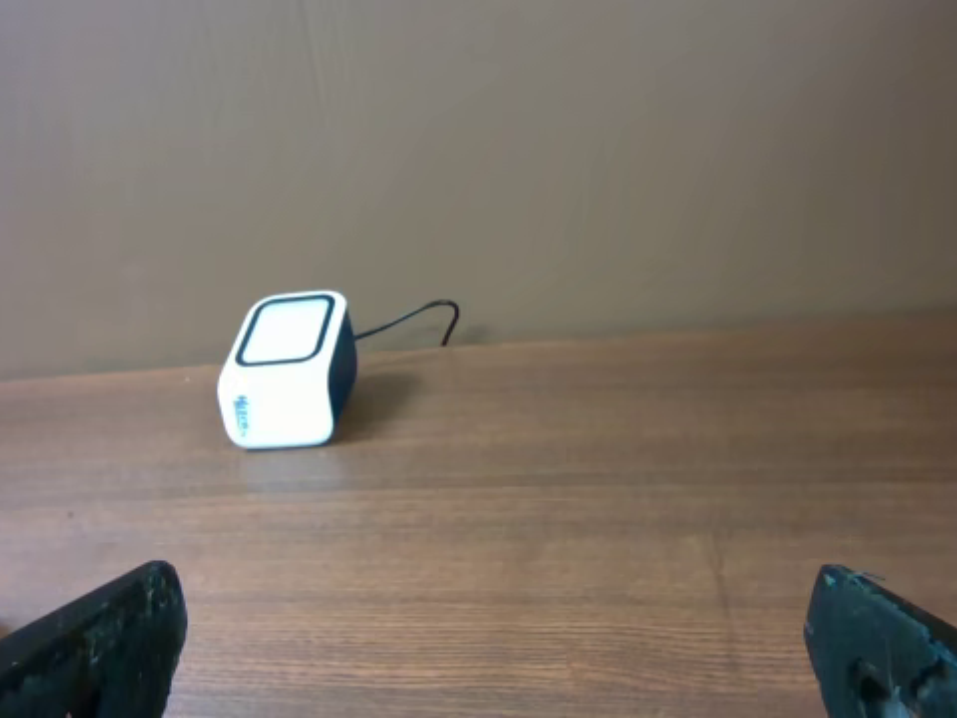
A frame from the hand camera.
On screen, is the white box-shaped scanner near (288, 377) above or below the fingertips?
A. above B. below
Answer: A. above
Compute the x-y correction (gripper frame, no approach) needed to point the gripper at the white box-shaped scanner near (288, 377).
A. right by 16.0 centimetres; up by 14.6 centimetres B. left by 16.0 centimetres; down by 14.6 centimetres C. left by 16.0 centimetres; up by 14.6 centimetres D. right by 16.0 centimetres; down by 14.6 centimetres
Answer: B. left by 16.0 centimetres; down by 14.6 centimetres
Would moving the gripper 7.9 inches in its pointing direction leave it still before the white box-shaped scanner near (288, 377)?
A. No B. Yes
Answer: B. Yes
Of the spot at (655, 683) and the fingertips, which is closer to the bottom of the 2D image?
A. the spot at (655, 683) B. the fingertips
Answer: A. the spot at (655, 683)
